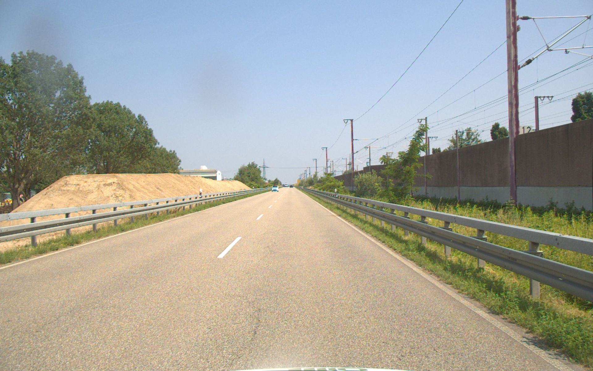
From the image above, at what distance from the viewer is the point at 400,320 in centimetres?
576

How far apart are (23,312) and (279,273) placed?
4055mm

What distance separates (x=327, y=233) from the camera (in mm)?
15973

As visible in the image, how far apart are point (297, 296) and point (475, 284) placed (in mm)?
2659

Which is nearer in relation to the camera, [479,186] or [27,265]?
[27,265]

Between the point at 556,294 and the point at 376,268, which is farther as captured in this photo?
the point at 376,268

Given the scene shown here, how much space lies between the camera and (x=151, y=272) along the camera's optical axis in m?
8.81

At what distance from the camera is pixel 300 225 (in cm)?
1916

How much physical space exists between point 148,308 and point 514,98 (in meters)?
20.9

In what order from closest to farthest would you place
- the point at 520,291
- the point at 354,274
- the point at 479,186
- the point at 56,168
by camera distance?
the point at 520,291 → the point at 354,274 → the point at 479,186 → the point at 56,168

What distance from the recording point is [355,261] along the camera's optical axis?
10.1 metres

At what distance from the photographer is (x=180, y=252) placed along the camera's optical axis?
1143 centimetres

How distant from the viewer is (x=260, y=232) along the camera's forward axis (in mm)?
15929

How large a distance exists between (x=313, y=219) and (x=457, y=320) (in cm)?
1677

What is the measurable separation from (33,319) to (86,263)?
440 centimetres

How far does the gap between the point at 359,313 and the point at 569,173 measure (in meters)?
15.5

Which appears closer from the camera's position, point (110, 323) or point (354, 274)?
point (110, 323)

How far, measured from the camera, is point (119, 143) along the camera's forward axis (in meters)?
58.9

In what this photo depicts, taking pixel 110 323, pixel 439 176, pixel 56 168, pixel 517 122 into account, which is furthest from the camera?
pixel 56 168

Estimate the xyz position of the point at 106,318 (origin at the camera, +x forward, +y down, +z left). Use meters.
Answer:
(5.71, 1.48, 2.23)

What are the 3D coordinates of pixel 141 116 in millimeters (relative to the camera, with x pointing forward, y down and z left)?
(63830, -8066, 20492)

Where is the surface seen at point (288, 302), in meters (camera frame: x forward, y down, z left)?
(6.60, 1.51, 0.17)

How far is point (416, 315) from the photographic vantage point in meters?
6.05
